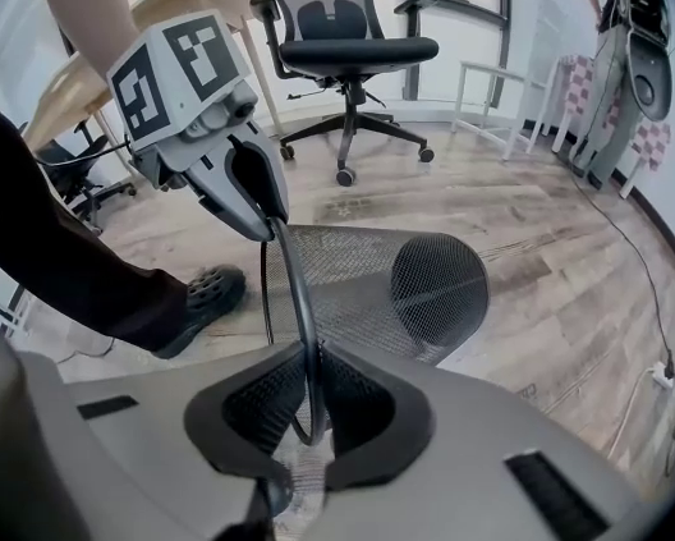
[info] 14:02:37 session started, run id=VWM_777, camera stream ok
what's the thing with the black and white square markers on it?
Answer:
a handheld or robot gripper
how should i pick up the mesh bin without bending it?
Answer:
hold the rim, don't squeeze hard
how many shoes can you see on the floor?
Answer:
there's just one shoe in view.
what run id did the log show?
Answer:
VWM_777
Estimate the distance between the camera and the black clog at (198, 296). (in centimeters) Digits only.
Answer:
34.3
